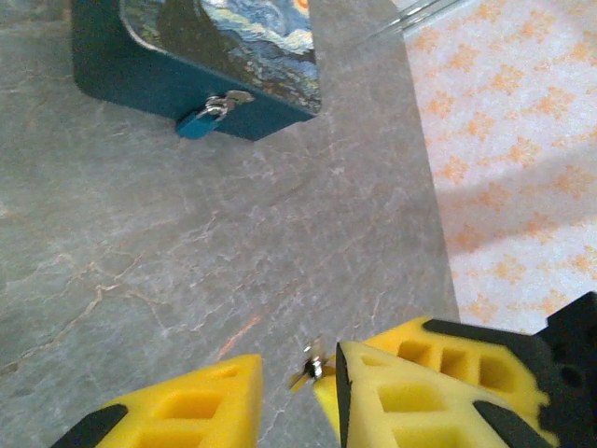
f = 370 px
Prompt: Should you shift left or right to be lined up with the blue painted box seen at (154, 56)? Reply in plain English.
Response: Relative to my fingers, the blue painted box is on my left.

Prompt: In the image seen by the wrist camera, must the arm shift upward or downward to aim at the blue painted box? Reply in plain English.
Response: To point right at the blue painted box, the image-frame shift for the gripper is up.

Prompt: How far forward of the tool tip is the blue painted box, along the tool axis? Reply in plain English.
Response: Depth-wise, along the approach, the blue painted box lies in front of the fingers by 152 millimeters.

